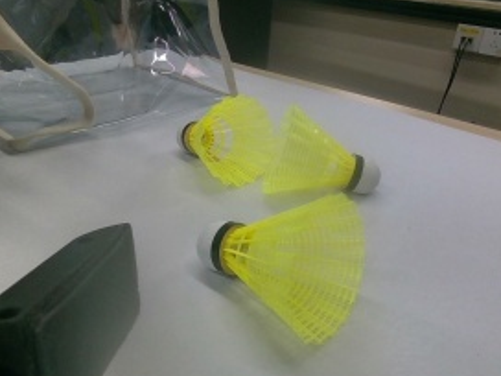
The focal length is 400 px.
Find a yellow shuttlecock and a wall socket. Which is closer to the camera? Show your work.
Yellow shuttlecock: at (315, 164), depth ≈ 27.6 cm
Wall socket: at (492, 39), depth ≈ 130.6 cm
Compare the depths: 27.6 < 130.6
Answer: yellow shuttlecock
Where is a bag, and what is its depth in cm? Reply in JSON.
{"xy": [50, 45], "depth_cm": 37.3}
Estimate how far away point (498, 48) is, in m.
1.309
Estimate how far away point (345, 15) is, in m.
1.553
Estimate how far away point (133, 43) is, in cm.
41.1
